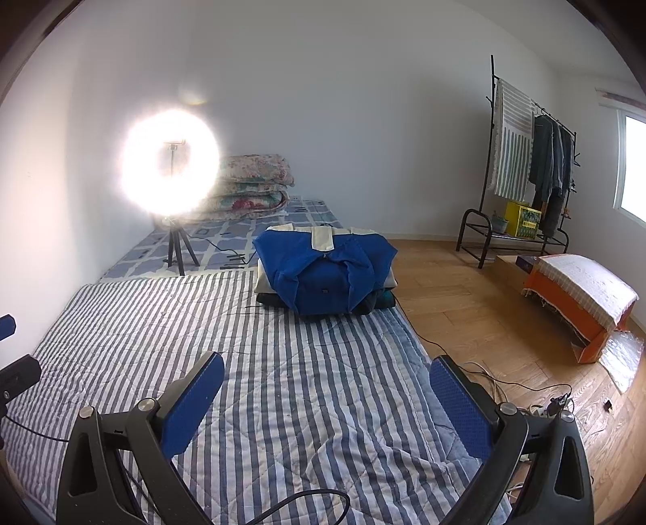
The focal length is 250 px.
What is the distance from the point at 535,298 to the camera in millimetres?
1265

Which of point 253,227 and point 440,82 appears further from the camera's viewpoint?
point 440,82

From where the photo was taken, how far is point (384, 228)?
1.986 metres

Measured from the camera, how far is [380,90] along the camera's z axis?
1403 millimetres

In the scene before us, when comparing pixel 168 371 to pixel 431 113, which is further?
pixel 431 113

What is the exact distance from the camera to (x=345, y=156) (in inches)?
64.73

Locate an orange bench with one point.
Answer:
(585,291)

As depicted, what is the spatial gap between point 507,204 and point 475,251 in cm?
58.3

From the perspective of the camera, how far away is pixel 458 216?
203.2 centimetres

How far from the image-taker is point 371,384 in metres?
0.378

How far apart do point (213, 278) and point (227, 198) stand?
690 mm

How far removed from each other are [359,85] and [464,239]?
1635 millimetres

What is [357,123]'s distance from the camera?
1527mm

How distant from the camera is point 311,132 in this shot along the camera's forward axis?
1.520 meters

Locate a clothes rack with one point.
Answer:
[489,143]

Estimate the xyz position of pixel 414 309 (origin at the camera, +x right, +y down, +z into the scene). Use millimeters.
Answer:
(433, 144, 1145)

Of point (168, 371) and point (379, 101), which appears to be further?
point (379, 101)

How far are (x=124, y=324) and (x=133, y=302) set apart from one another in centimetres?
10.2

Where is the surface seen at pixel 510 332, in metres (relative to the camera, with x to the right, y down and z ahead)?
(0.936, 0.264, 0.979)
